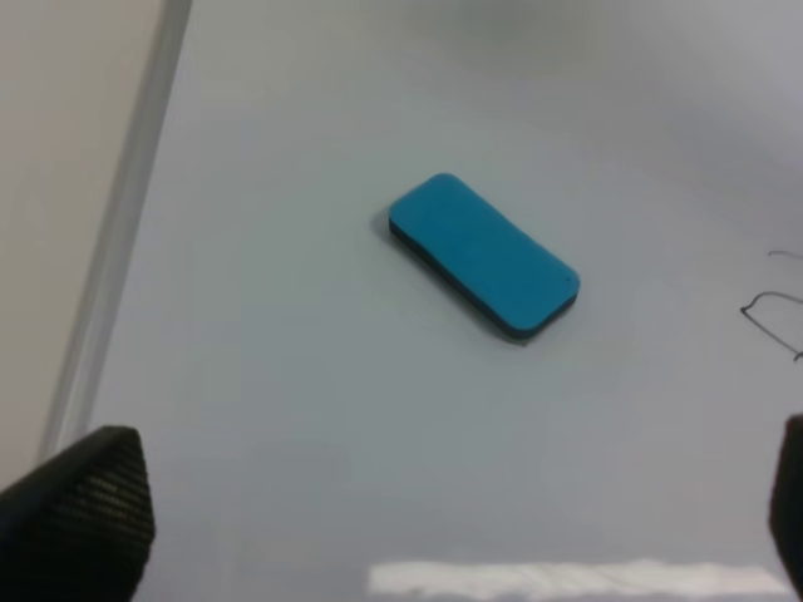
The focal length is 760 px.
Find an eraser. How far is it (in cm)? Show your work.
Pixel: (482, 255)
Edges: (411, 192), (557, 318)
Apparent size = √((557 - 411)² + (318 - 192)²) = 193 px
Real size ≈ 10.5 cm
Depth = focal length · real size / apparent size = 760 · 10.5 / 193 = 41.3 cm
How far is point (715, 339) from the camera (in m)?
0.377
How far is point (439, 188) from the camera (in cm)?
41.2
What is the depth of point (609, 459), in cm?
34.6
